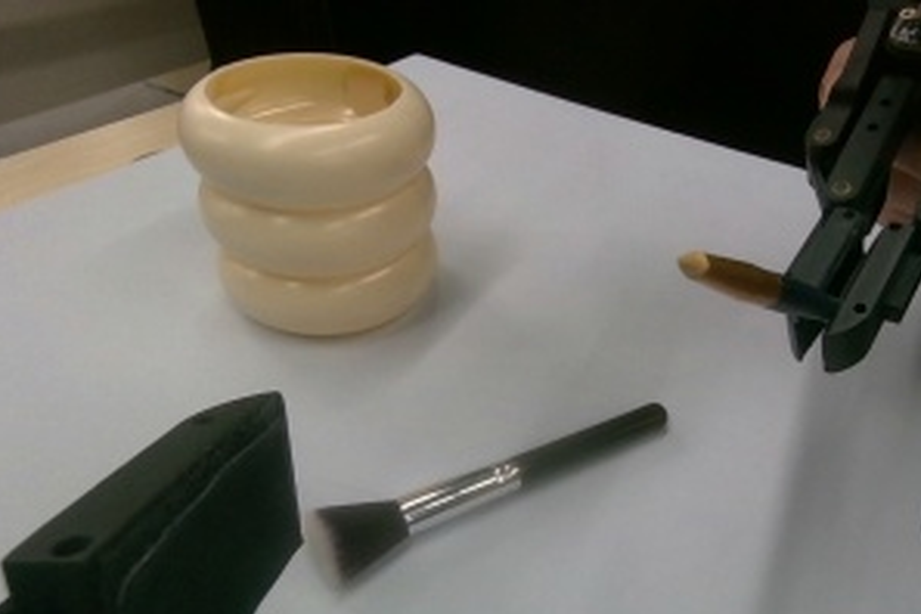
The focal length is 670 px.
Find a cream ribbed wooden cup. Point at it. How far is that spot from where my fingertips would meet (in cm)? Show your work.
Where the fingertips would meet: pixel (604, 411), depth ≈ 11.2 cm
Cream ribbed wooden cup: pixel (283, 221), depth ≈ 26.6 cm
Ahead = object depth − fingertip depth = 26.6 − 11.2 = 15.4 cm
Right of the fingertips ≈ -11.3 cm
Down from the fingertips ≈ -6.6 cm
Distance = √(ahead² + right² + down²) = √(15.4² + (-11.3)² + (-6.6)²) = 20.2 cm
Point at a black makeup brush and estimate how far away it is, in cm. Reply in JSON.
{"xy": [361, 531], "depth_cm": 21.8}
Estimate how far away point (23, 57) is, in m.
1.26
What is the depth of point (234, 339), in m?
0.30
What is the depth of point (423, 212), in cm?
29.9
